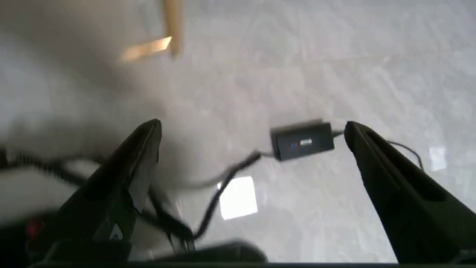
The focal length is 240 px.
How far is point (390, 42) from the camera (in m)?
0.90
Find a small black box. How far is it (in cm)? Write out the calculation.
Position in the image: (301, 140)
Edge pixels: (273, 145), (331, 134)
Size in pixels = √((331 − 273)² + (145 − 134)²) = 59 px
True size ≈ 20.8 cm
Distance = focal length × true size ÷ size in pixels = 240 × 20.8 ÷ 59 = 84.6 cm
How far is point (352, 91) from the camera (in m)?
0.88
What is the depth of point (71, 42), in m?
0.71
